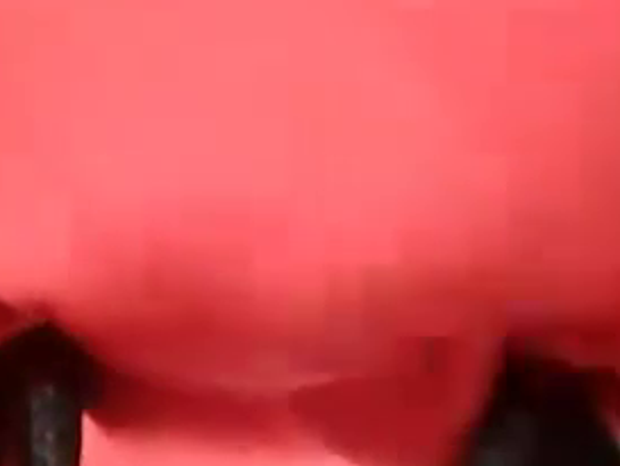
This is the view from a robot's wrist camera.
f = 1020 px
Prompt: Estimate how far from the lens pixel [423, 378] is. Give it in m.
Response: 0.119 m

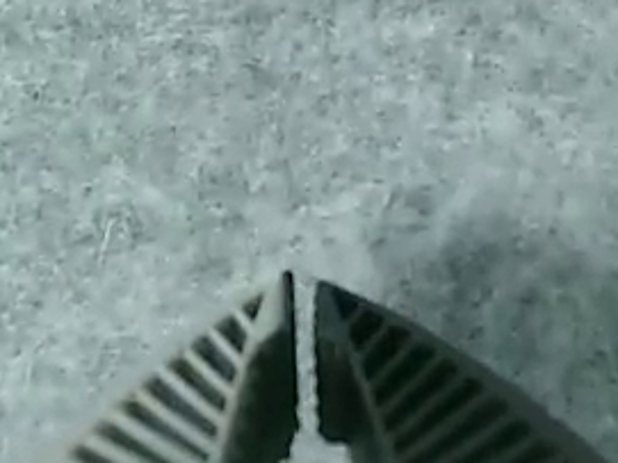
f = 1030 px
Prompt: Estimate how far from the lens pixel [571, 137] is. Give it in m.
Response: 0.157 m

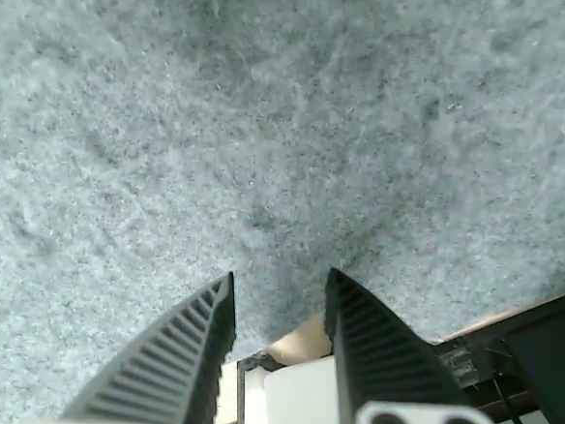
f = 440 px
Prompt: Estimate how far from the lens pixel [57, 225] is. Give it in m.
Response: 0.176 m

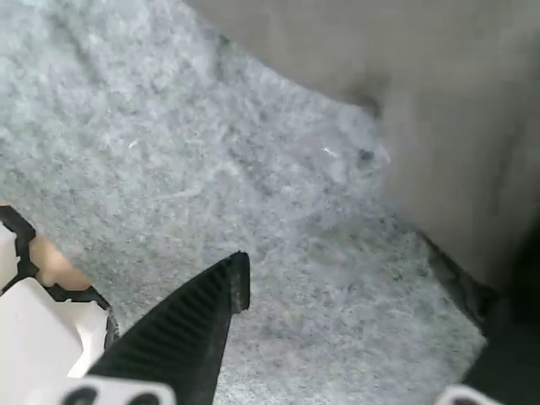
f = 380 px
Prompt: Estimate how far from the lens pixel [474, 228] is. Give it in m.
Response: 0.116 m

